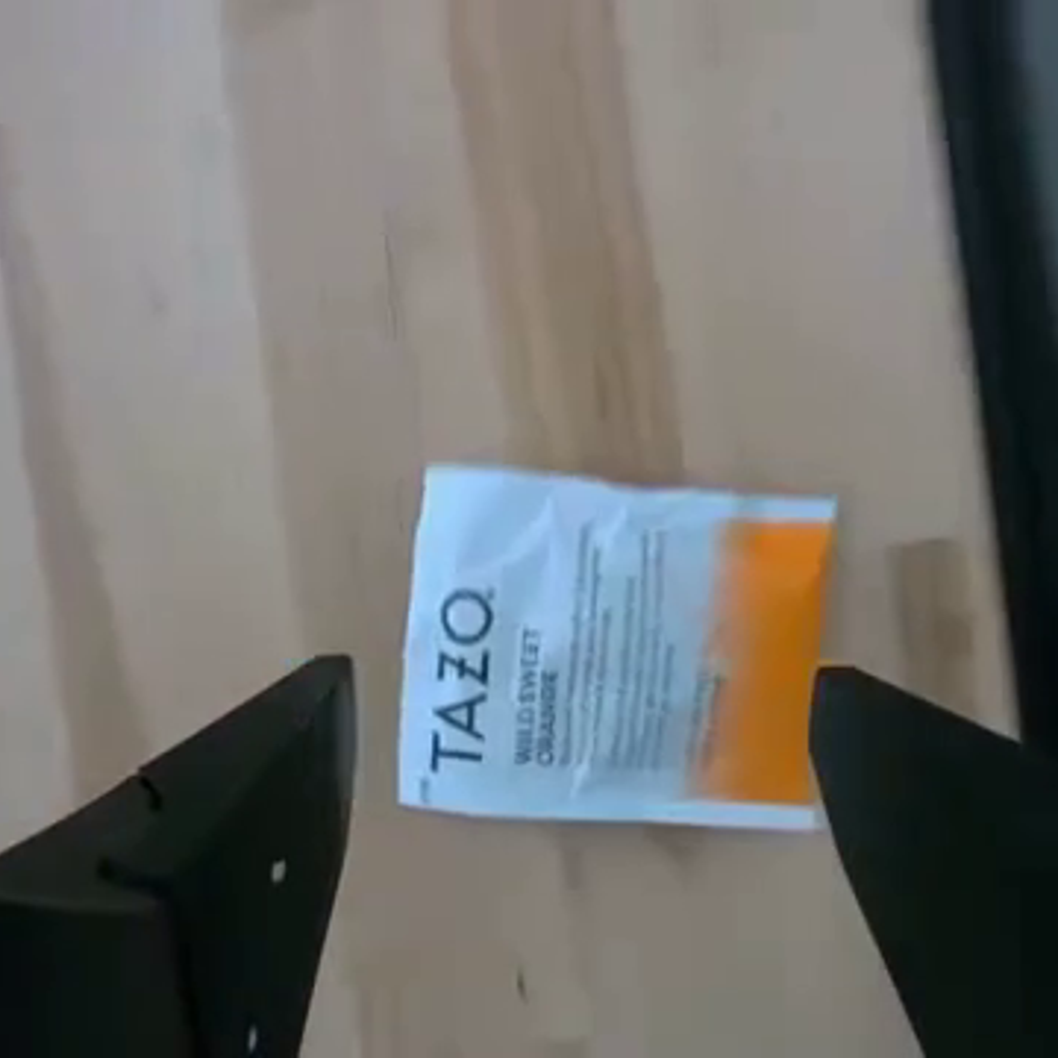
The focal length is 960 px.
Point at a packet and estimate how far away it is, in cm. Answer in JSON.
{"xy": [615, 603], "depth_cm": 20.2}
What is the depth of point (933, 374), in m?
0.208
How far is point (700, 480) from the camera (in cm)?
20.4
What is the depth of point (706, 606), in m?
0.204
